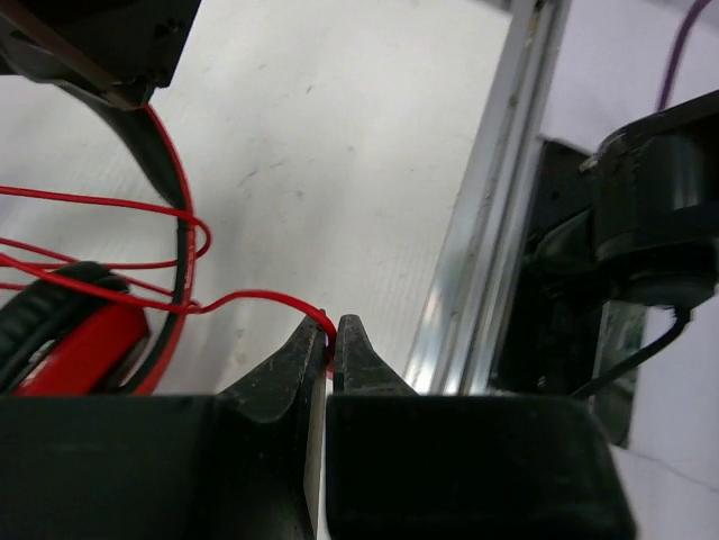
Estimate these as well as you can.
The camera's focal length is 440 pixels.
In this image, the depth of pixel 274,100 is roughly 313mm.
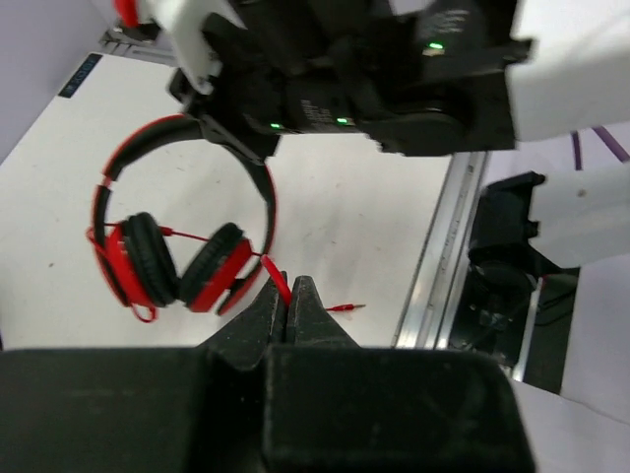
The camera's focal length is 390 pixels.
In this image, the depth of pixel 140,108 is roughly 649mm.
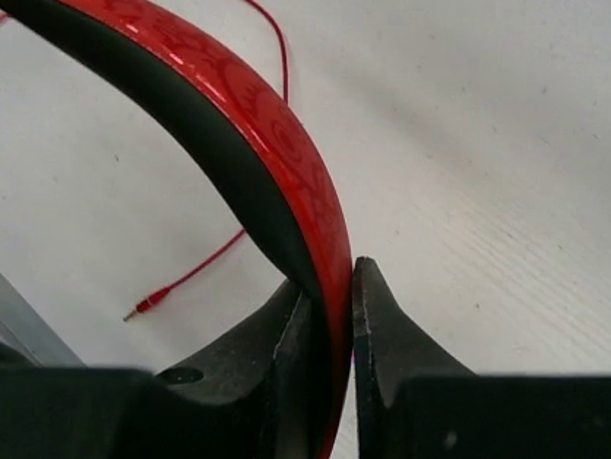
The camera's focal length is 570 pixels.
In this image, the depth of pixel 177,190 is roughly 375mm.
